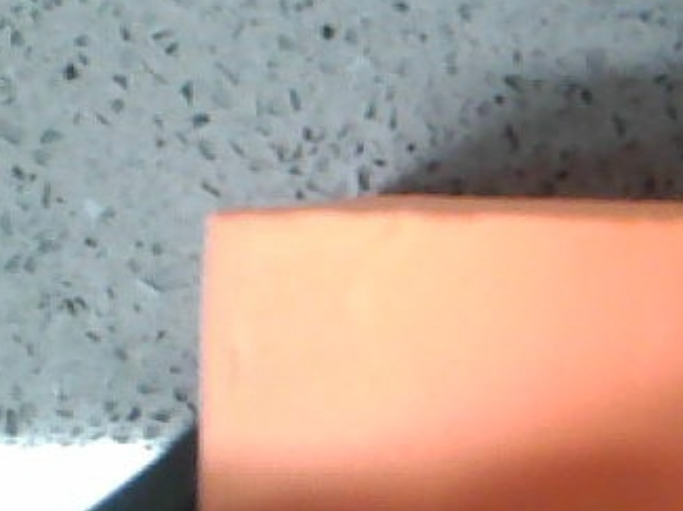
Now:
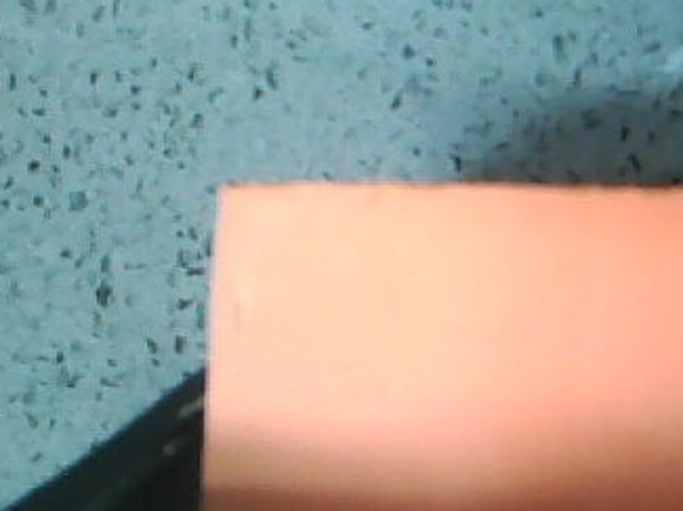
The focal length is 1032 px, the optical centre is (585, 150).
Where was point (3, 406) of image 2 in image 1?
out of view
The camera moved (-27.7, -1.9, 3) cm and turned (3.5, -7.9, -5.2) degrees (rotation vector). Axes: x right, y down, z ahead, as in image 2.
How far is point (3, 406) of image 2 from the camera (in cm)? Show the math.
Match in image 1: out of view, so can't triangulate
Depth by eye ≈ 15.8 cm
